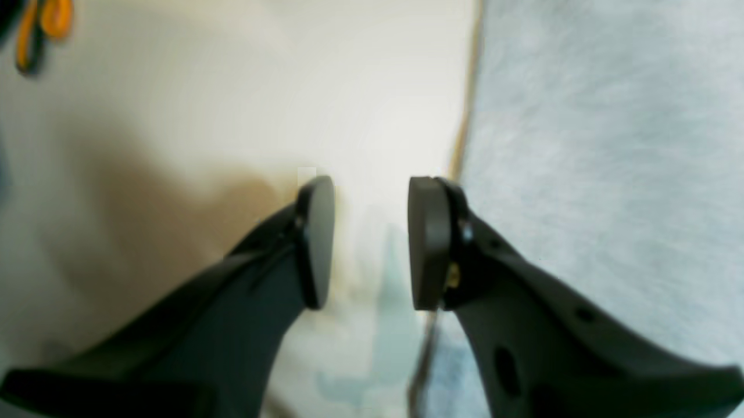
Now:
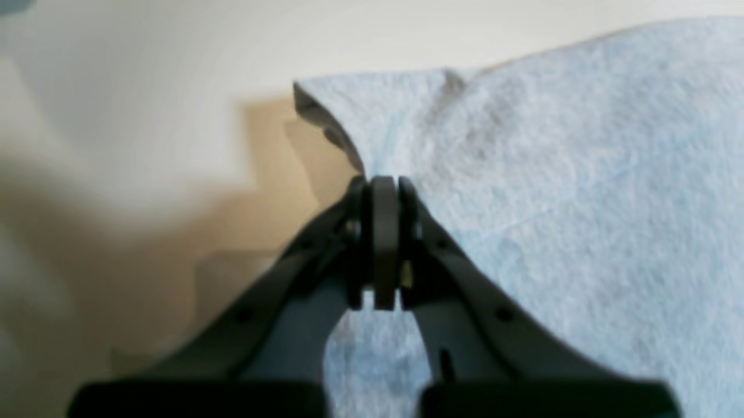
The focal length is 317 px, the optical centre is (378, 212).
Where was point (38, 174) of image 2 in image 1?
[246, 48]
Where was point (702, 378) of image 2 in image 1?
out of view
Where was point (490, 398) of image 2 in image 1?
on the gripper
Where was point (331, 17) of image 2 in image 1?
out of view
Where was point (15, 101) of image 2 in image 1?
out of view
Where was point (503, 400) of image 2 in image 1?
on the gripper
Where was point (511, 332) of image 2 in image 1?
on the gripper
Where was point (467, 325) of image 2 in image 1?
on the gripper
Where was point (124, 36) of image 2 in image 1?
out of view
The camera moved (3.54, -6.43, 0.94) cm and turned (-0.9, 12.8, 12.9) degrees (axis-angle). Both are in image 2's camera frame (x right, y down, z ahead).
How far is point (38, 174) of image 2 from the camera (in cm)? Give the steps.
Match in image 1: (246, 48)
Lens distortion: too large to triangulate
Estimated depth: about 17.2 cm
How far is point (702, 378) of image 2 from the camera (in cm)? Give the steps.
Match in image 1: out of view, so can't triangulate
Estimated depth: about 14.7 cm
